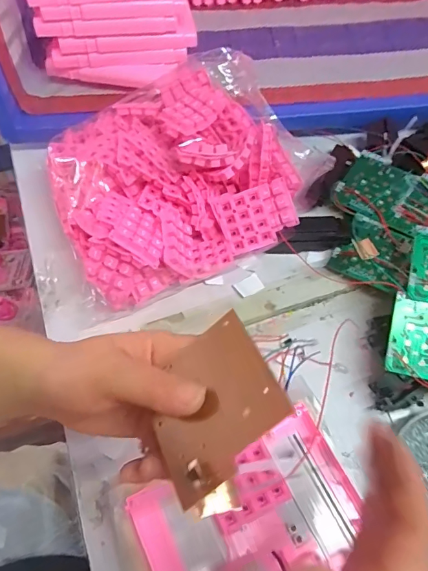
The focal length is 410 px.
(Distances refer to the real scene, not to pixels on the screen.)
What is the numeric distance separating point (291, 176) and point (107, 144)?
190 mm

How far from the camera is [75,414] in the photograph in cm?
24.5

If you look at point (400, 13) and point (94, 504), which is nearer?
point (94, 504)

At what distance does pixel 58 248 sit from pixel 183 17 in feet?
1.008

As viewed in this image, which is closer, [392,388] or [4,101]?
[392,388]

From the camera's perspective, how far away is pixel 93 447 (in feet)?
1.211

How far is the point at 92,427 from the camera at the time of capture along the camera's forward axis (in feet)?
0.864

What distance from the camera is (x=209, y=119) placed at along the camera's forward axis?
420 millimetres

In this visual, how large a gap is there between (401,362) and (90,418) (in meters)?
0.273

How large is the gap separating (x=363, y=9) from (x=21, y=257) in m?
0.912

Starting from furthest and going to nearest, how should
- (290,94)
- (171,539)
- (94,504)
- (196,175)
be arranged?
1. (290,94)
2. (196,175)
3. (94,504)
4. (171,539)

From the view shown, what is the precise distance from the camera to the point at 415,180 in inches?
17.93

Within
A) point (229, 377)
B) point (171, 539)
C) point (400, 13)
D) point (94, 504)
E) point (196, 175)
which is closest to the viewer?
point (229, 377)

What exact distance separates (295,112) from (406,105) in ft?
0.459

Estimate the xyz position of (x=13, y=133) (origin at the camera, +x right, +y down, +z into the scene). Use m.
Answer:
(-0.242, -0.182, 0.498)

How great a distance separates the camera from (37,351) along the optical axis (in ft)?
0.843

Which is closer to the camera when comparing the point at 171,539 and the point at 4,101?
the point at 171,539

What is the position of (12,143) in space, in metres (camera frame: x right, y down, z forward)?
(-0.248, -0.175, 0.509)

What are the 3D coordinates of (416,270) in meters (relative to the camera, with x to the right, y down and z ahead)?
(0.189, -0.014, 0.386)

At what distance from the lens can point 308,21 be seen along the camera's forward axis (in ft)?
2.067

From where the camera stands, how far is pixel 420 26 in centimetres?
62.6

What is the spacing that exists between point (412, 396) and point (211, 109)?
1.110 feet

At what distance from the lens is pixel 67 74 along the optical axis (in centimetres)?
52.1
